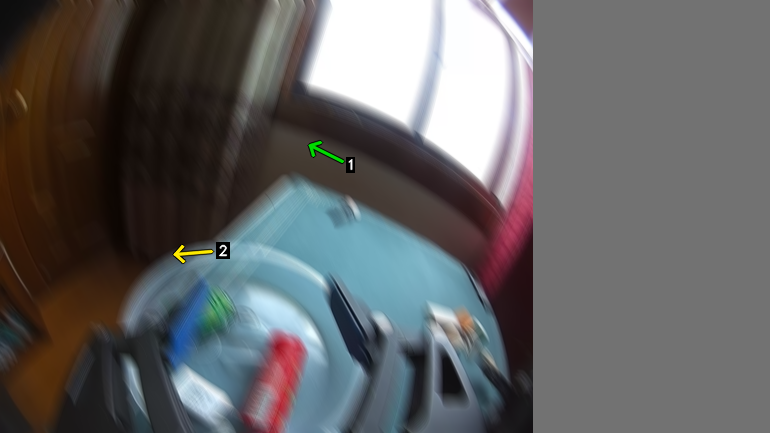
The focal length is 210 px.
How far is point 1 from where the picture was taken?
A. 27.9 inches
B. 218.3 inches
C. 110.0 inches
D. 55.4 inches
A.
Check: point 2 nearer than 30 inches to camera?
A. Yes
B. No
B.
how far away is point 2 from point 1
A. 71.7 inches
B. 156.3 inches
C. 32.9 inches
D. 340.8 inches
C.
